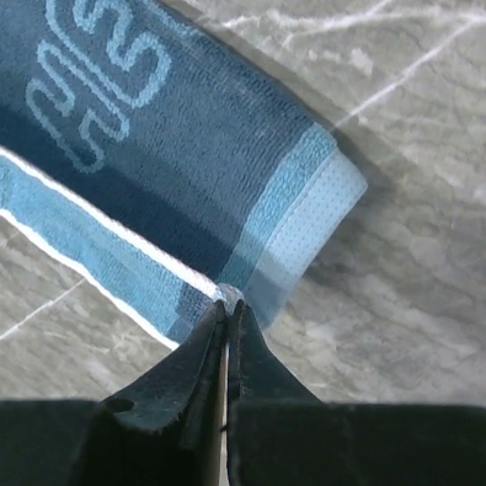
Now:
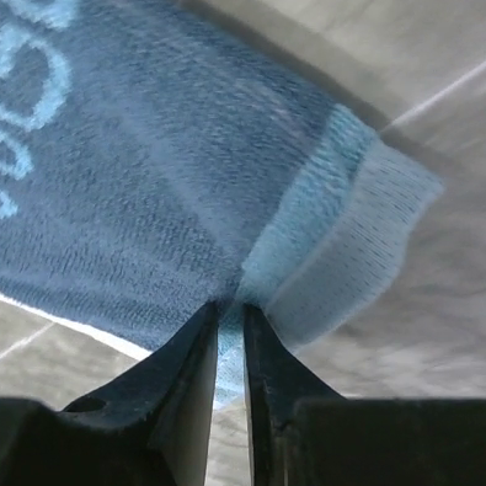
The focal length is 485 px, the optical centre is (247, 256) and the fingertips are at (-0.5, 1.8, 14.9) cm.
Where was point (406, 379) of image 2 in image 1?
[325, 356]
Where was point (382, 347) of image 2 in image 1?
[307, 322]
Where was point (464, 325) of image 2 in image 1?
[362, 303]
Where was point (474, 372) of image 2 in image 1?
[373, 351]
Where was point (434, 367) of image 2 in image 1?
[344, 344]
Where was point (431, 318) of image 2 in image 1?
[340, 295]
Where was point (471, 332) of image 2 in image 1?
[367, 310]
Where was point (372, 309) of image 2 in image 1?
[301, 284]
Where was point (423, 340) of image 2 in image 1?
[335, 316]
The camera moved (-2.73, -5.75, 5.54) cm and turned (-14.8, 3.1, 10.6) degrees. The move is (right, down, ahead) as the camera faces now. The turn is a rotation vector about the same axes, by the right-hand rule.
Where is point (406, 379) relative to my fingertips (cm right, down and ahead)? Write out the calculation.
Match in image 1: (325, 356)
Lens distortion: small
Corrected for the turn = (325, 356) rotated by (14.8, -3.1, -10.6) degrees = (302, 216)
Parallax in y = 216 - 379 = -163 px
Pixels from centre = 216 - 256 = -40 px
Depth = (focal length * move down - pixels from centre * move ahead) / parallax = (485 * (-5.75) - (-40) * 5.54) / (-163) = (-2788.75 - (-221.6)) / (-163) = -2567.15 / (-163) = 15.7 cm
Right of the camera = (x - centre x) * depth / focal length = (406 - 247) * 15.7 / 485 = 5.1 cm
Down from the camera = (y - centre y) * depth / focal length = (379 - 256) * 15.7 / 485 = 4.0 cm
From the fingertips = (right, down, depth) - fingertips = (5.1, 4.0, 15.7) - (-0.5, 1.8, 14.9) = (5.6, 2.2, 0.8) cm
Between the fingers? no
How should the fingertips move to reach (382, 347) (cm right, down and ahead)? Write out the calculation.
Match in image 1: (307, 322)
Lens distortion: small
Corrected for the turn = (307, 322) rotated by (14.8, -3.1, -10.6) degrees = (280, 187)
Parallax in y = 187 - 347 = -160 px
Pixels from centre = 187 - 256 = -69 px
Depth = (focal length * move down - pixels from centre * move ahead) / parallax = (485 * (-5.75) - (-69) * 5.54) / (-160) = (-2788.75 - (-382.26)) / (-160) = -2406.49 / (-160) = 15.0 cm
Right of the camera = (x - centre x) * depth / focal length = (382 - 247) * 15.0 / 485 = 4.2 cm
Down from the camera = (y - centre y) * depth / focal length = (347 - 256) * 15.0 / 485 = 2.8 cm
From the fingertips = (right, down, depth) - fingertips = (4.2, 2.8, 15.0) - (-0.5, 1.8, 14.9) = (4.7, 1.0, 0.1) cm
Between the fingers? maybe
